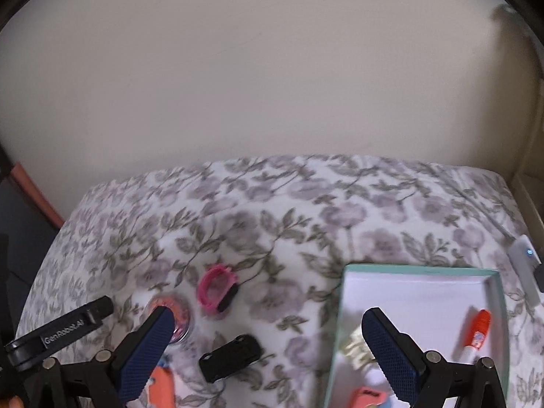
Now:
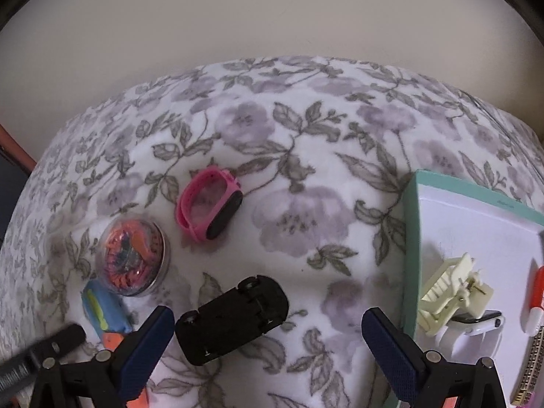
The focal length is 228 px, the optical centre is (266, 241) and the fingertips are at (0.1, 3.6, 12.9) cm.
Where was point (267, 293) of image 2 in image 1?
[250, 343]
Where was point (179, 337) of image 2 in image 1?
[199, 368]
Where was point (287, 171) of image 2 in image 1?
[267, 268]
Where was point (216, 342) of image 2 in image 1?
[220, 370]
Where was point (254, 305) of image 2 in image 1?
[243, 349]
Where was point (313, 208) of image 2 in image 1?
[281, 293]
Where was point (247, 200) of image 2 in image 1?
[242, 287]
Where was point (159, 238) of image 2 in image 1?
[187, 309]
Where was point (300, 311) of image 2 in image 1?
[271, 354]
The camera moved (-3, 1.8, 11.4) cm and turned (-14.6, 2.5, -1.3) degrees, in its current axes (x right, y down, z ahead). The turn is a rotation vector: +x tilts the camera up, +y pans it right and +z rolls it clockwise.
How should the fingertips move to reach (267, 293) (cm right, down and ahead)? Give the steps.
In image 1: (250, 343)
Lens distortion: too large to triangulate
Depth ≈ 13.2 cm
Right of the camera = (x - centre x) × depth / focal length = (267 - 266) × 13.2 / 228 = 0.1 cm
Down from the camera = (y - centre y) × depth / focal length = (293 - 241) × 13.2 / 228 = 3.0 cm
Offset = (right, down, depth) - fingertips = (0.1, 3.0, 13.2) - (0.1, 3.6, 12.9) = (0.0, -0.6, 0.3) cm
Between the fingers? yes
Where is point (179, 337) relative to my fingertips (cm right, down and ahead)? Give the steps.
In image 1: (199, 368)
Lens distortion: too large to triangulate
Depth ≈ 12.7 cm
Right of the camera ≈ -5.5 cm
Down from the camera ≈ 6.1 cm
Offset = (right, down, depth) - fingertips = (-5.5, 6.1, 12.7) - (0.1, 3.6, 12.9) = (-5.6, 2.5, -0.2) cm
Between the fingers? no
